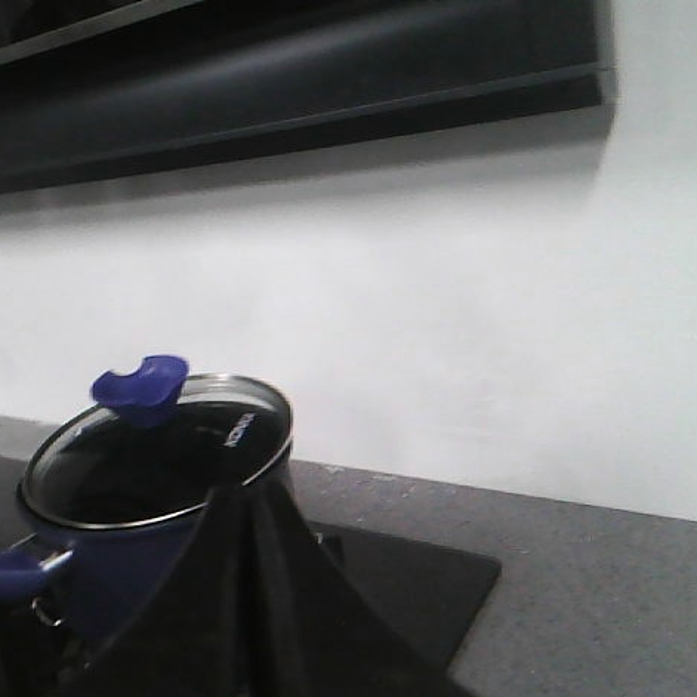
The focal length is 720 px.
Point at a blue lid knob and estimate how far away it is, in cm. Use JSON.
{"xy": [139, 385], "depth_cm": 43.1}
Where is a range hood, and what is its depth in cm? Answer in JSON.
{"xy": [222, 89], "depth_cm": 58.9}
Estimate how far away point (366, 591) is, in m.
0.52
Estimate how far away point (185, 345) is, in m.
0.78
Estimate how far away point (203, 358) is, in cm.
76.8
